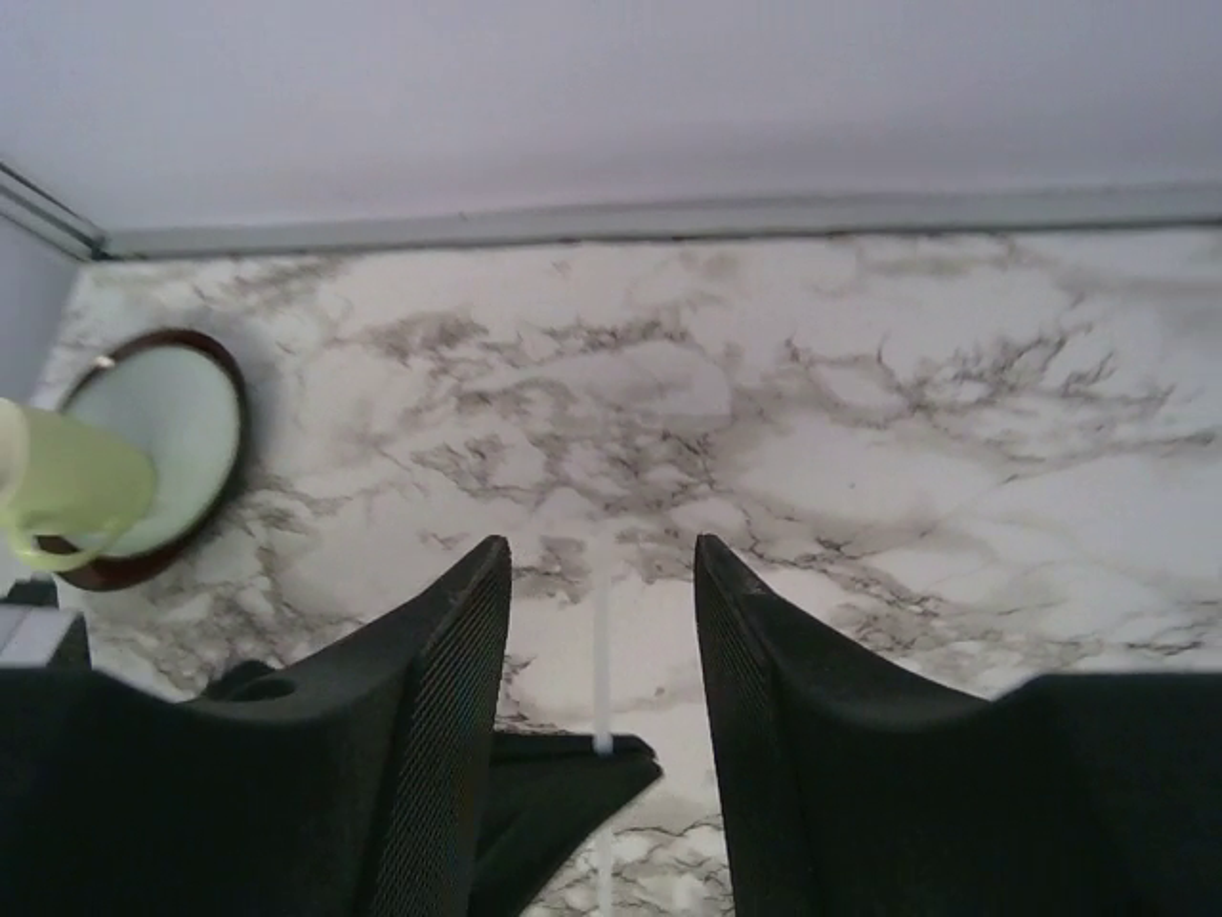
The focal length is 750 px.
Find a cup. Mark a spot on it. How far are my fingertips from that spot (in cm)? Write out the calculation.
Where the fingertips would meet: pixel (586, 553), depth ≈ 14.9 cm
Cup: pixel (73, 482), depth ≈ 47.3 cm
Ahead = object depth - fingertip depth = 47.3 - 14.9 = 32.4 cm
Right of the fingertips ≈ -34.0 cm
Down from the fingertips ≈ -0.5 cm
Straight-line distance = √(ahead² + right² + down²) = √(32.4² + (-34.0)² + (-0.5)²) = 47.0 cm
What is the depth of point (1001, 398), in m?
0.402
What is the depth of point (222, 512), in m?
0.542
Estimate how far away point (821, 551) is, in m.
0.407
